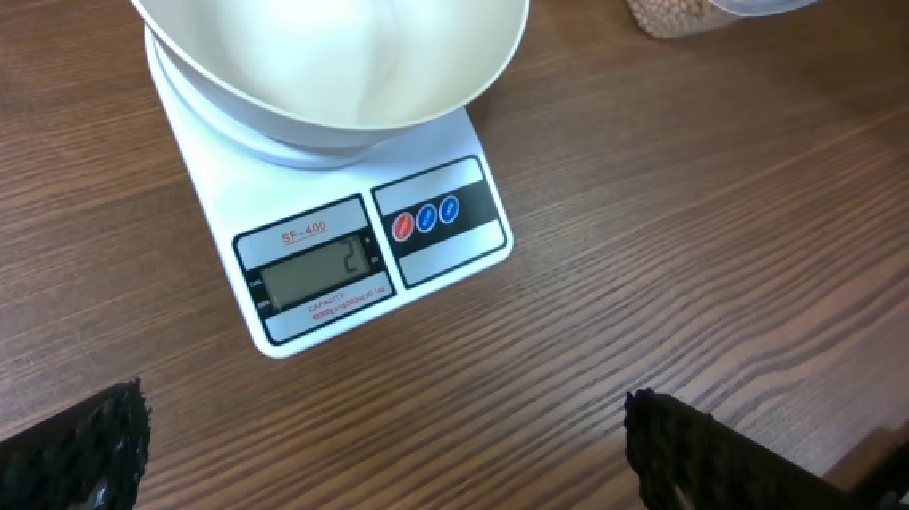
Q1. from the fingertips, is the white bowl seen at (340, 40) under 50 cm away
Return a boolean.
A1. True

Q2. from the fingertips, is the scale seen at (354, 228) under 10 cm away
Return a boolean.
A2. False

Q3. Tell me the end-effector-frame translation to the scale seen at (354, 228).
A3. 2.2 cm left, 4.1 cm down and 16.5 cm forward

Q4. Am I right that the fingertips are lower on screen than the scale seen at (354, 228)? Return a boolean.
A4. True

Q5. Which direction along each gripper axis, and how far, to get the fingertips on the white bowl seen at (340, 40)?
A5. 3.0 cm left, 4.4 cm up and 20.6 cm forward

